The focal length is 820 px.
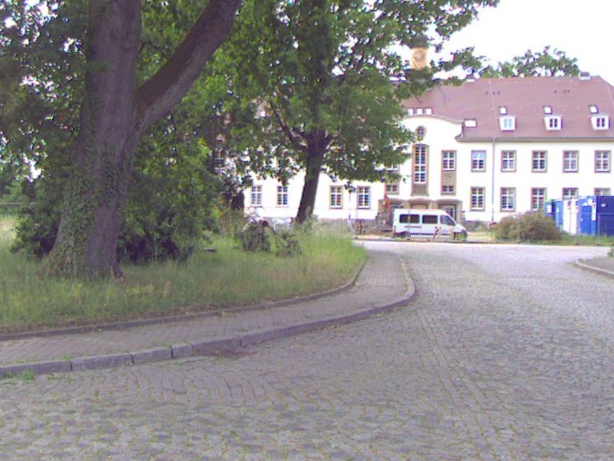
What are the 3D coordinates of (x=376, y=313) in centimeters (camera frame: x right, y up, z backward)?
(106, -130, -1405)

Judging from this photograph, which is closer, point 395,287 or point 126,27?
point 126,27

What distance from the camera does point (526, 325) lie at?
12.6m

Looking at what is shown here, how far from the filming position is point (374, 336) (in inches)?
431

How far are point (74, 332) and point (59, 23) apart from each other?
5.30m

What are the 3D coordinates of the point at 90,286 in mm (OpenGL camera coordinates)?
(-3296, -814, -12181)

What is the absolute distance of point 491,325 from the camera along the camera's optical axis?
41.1 ft

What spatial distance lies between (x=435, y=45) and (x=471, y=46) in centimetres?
428

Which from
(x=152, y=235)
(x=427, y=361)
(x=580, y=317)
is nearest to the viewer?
(x=427, y=361)

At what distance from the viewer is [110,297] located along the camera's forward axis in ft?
39.4

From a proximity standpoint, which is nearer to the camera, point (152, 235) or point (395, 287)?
point (395, 287)

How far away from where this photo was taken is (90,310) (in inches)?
431

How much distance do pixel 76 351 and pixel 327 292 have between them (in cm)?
767

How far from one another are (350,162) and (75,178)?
2775 centimetres

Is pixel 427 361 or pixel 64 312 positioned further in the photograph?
pixel 64 312

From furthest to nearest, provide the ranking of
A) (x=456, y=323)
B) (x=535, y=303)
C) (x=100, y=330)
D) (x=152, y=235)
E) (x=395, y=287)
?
(x=152, y=235)
(x=395, y=287)
(x=535, y=303)
(x=456, y=323)
(x=100, y=330)

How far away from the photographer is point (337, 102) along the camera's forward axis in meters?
38.6

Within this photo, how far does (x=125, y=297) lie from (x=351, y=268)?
10.5m

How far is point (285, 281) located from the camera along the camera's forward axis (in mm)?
16452

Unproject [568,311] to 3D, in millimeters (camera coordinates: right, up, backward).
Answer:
(4113, -1243, -14444)

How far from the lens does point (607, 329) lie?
12417 millimetres

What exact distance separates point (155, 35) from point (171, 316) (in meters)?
6.29

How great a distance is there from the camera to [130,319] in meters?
11.1
